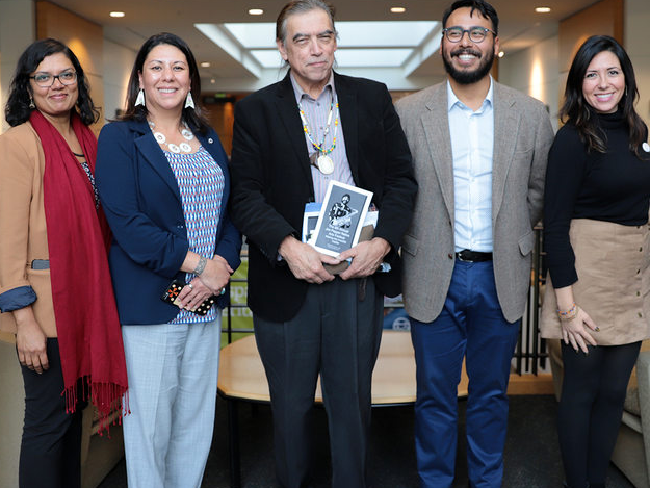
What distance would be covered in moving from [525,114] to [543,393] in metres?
2.24

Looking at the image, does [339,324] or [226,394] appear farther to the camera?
[226,394]

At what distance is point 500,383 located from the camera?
107 inches

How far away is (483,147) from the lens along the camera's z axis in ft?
8.54

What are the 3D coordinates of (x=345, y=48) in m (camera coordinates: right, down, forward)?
(0.56, -5.23, 18.99)

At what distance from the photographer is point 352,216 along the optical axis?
7.74 feet

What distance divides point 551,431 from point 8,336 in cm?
266

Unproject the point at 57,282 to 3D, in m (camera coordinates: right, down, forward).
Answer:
(-0.84, 0.12, 2.25)

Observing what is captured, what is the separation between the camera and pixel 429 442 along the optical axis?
277 cm

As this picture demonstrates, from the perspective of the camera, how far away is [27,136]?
229 cm

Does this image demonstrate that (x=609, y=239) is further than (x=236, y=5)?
No

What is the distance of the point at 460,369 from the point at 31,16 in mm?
8684

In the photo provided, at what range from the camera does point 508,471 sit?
10.8 feet

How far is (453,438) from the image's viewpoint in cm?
279

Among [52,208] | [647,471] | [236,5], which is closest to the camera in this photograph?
[52,208]

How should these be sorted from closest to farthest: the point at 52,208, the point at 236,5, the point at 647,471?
the point at 52,208
the point at 647,471
the point at 236,5

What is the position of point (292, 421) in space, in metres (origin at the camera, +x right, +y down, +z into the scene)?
(-0.11, 0.63, 2.57)

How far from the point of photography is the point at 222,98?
26057 millimetres

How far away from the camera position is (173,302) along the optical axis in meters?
2.34

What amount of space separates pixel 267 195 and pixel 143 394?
2.58ft

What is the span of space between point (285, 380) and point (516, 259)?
0.94 metres

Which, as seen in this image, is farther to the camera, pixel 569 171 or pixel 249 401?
pixel 249 401

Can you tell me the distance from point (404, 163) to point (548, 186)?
520 mm
